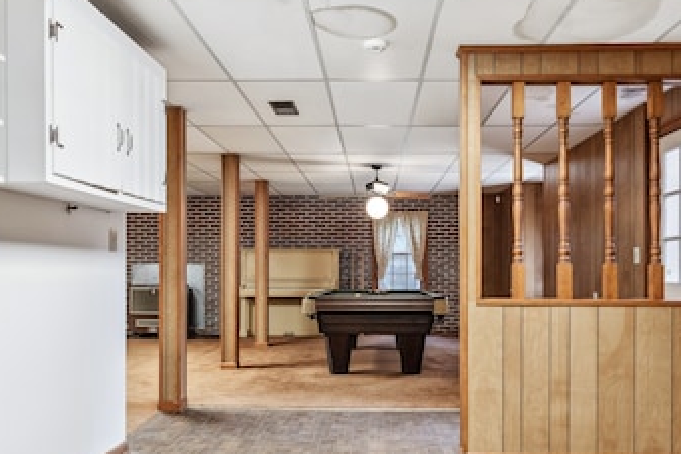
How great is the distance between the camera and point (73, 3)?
272 cm

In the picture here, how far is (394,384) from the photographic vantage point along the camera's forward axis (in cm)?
633

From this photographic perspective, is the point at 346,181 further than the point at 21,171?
Yes

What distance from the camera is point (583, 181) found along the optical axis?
6392 mm

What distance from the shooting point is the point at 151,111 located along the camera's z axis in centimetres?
356

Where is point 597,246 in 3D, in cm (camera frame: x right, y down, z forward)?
(233, 18, 589)

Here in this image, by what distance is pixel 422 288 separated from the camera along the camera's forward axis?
429 inches

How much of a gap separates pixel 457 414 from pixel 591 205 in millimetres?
2437

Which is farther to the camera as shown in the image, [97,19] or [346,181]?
[346,181]

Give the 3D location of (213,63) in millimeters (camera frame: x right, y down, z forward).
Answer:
(-762, -984, 4113)

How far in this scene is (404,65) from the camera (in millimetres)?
4090

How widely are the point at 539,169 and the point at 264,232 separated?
3669 millimetres

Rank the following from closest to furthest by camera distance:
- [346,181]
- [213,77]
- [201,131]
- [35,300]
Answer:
1. [35,300]
2. [213,77]
3. [201,131]
4. [346,181]

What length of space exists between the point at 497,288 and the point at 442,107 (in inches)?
239

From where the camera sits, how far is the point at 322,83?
4542mm

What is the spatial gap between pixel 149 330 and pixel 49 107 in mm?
8664

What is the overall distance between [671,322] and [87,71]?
127 inches

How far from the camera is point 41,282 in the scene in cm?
303

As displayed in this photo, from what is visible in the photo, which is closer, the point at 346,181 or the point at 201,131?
the point at 201,131

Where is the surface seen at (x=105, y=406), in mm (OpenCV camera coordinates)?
(-1314, 1012, 3691)

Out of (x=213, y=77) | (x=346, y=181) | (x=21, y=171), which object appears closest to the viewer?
(x=21, y=171)

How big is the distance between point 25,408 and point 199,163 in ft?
17.5

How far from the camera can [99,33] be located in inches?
116
